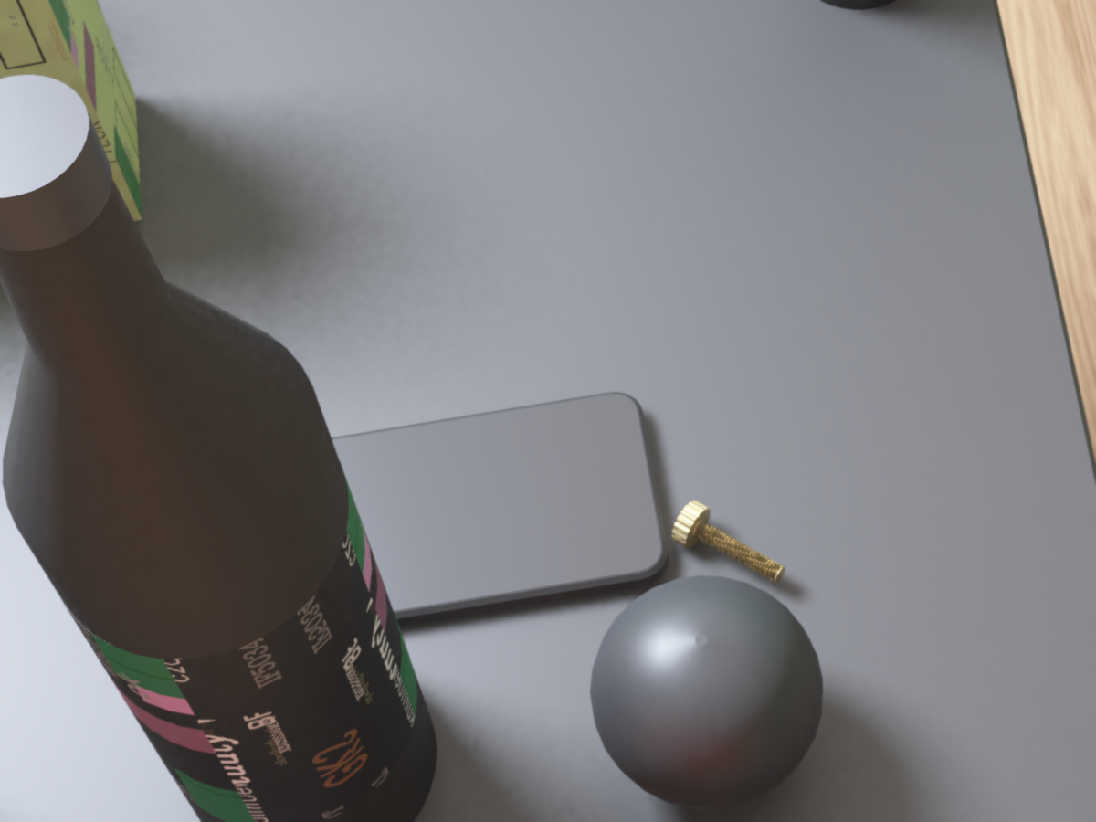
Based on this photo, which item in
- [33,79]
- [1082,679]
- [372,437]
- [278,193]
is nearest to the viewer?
[33,79]

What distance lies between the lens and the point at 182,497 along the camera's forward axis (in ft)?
1.619

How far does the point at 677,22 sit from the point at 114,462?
0.398 metres

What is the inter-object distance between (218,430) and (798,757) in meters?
0.219

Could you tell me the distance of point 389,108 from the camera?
2.679ft

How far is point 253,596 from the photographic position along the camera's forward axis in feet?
1.711

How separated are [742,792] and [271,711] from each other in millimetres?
140

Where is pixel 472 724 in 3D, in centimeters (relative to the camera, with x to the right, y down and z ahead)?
(-2.3, 9.6, 68.3)

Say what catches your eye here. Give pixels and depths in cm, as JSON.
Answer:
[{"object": "ball", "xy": [706, 692], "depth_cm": 61.2}, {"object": "phone", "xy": [509, 506], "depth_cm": 71.3}]

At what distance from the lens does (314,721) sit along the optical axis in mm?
582

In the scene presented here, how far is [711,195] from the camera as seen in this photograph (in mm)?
780

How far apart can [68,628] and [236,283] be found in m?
0.139

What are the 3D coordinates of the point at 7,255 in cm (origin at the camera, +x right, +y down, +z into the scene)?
(-10.6, -3.0, 44.0)

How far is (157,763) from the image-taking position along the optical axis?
2.256 feet

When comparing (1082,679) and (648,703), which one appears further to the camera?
(1082,679)

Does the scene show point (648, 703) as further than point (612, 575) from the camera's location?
No

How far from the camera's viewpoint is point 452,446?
727 millimetres

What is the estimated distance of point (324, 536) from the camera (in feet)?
1.754
